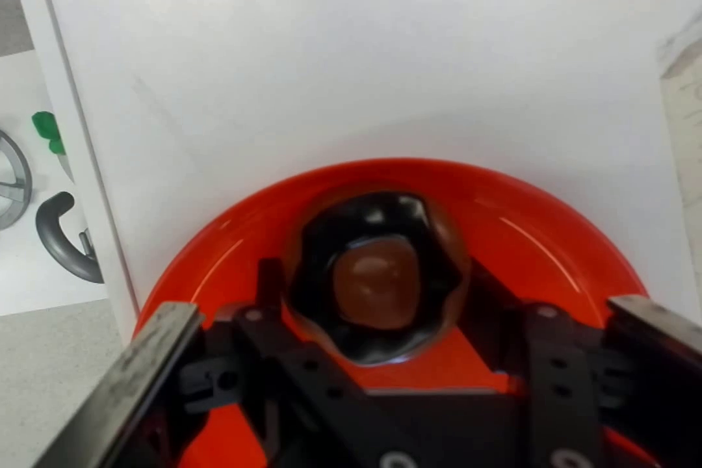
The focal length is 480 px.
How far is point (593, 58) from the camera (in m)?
0.153
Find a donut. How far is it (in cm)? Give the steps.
Position in the image: (377, 279)
Opposite edges: (295, 227), (458, 317)
Size in the image = sqrt((458 - 295)**2 + (317 - 227)**2) = 186 px
Real size ~ 5.7 cm
Distance = focal length * real size / size in the image = 480 * 5.7 / 186 = 14.7 cm
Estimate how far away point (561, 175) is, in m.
0.164
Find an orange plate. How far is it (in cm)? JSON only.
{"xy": [537, 237], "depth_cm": 15.8}
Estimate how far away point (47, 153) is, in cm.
56.3
